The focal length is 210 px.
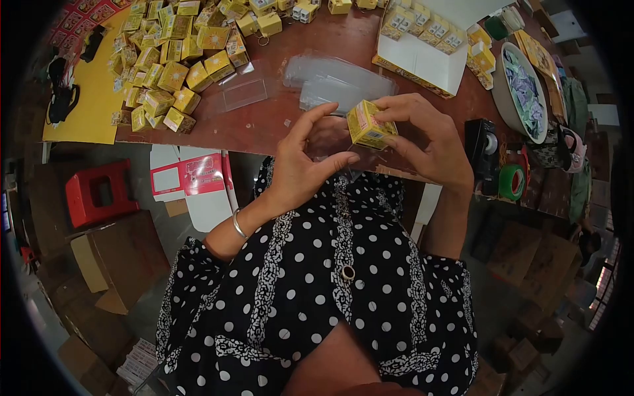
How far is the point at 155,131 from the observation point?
343mm

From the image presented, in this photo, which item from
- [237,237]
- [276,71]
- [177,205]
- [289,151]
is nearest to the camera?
[289,151]

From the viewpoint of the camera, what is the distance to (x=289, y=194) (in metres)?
0.257

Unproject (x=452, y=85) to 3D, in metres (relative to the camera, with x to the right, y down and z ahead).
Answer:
(0.338, -0.259, 0.372)

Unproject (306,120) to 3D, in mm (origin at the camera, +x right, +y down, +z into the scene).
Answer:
(-10, -83, 231)

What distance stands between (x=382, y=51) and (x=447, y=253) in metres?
0.433

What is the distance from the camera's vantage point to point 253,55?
0.345m

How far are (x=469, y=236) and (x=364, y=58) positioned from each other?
1.306 meters

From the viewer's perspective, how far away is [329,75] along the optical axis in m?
0.350

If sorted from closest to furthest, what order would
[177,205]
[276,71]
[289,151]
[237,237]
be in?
[289,151] → [237,237] → [276,71] → [177,205]

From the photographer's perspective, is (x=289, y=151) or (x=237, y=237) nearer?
(x=289, y=151)

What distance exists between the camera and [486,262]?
3.712 feet

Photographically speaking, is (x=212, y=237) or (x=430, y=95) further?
(x=430, y=95)

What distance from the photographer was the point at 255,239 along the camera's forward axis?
0.789 ft

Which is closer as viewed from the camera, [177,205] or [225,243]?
[225,243]

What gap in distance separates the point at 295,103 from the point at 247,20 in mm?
221

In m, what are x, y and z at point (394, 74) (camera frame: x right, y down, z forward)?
(0.168, -0.249, 0.364)

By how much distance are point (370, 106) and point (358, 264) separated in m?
0.186

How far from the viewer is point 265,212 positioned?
0.273 metres

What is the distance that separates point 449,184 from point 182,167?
930 mm

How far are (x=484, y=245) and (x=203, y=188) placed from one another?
1.791 metres

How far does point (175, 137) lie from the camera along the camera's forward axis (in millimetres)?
353

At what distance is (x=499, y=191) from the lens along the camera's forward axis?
0.429 metres
